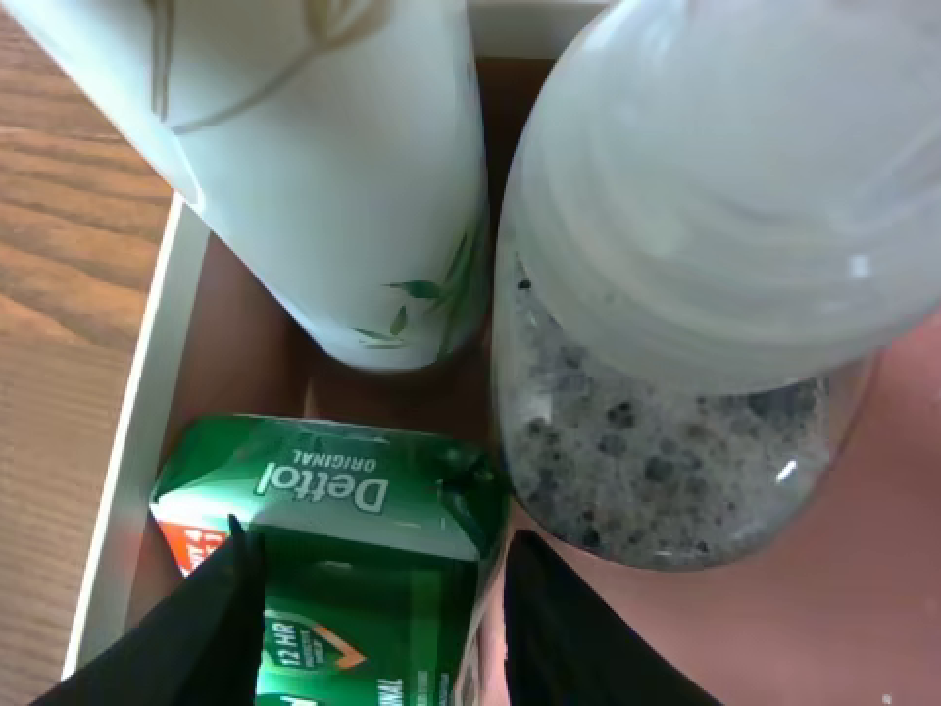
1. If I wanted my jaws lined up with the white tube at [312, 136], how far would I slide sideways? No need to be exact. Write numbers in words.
Six millimetres to the left
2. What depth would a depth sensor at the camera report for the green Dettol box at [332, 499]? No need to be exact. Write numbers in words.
Ninety millimetres
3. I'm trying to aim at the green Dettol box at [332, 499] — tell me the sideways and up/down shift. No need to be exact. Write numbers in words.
Seven millimetres to the left; fourteen millimetres up
